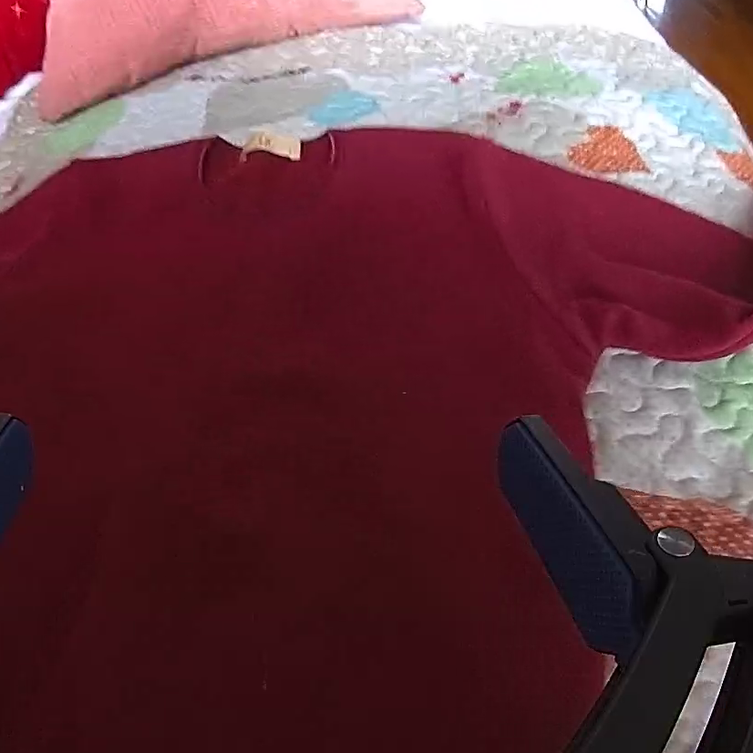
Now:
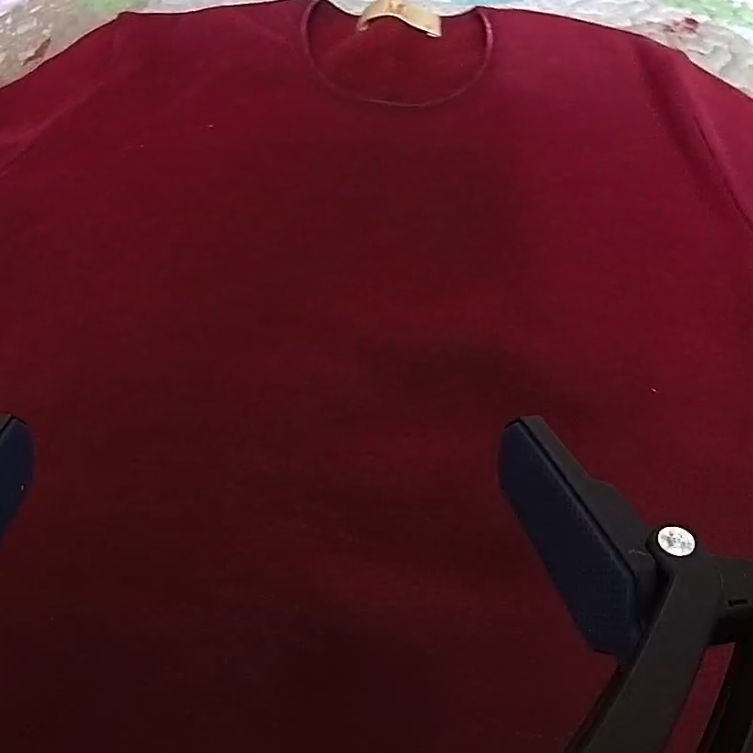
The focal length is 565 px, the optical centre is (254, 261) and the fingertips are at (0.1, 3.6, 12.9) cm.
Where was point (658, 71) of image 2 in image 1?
[459, 163]
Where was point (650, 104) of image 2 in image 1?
[450, 190]
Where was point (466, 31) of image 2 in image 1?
[319, 151]
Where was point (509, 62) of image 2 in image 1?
[347, 172]
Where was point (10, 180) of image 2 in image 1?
[3, 289]
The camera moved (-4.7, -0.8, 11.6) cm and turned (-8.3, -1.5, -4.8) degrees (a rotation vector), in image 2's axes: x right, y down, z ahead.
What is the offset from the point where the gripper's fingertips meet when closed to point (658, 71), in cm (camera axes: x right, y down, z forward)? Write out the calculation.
Match in image 1: (459, 163)
Lens distortion: too large to triangulate
Estimated depth: about 21.4 cm
Right of the camera: about 20.0 cm
Down from the camera: about -9.4 cm
From the fingertips = (right, down, depth) - fingertips = (20.0, -9.4, 21.4) - (0.1, 3.6, 12.9) = (19.9, -13.0, 8.5) cm
Between the fingers? no
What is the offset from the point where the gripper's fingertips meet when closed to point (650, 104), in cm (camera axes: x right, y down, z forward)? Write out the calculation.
Match in image 1: (450, 190)
Lens distortion: too large to triangulate
Estimated depth: about 20.7 cm
Right of the camera: about 18.4 cm
Down from the camera: about -7.3 cm
From the fingertips = (right, down, depth) - fingertips = (18.4, -7.3, 20.7) - (0.1, 3.6, 12.9) = (18.3, -10.9, 7.8) cm
Between the fingers? no
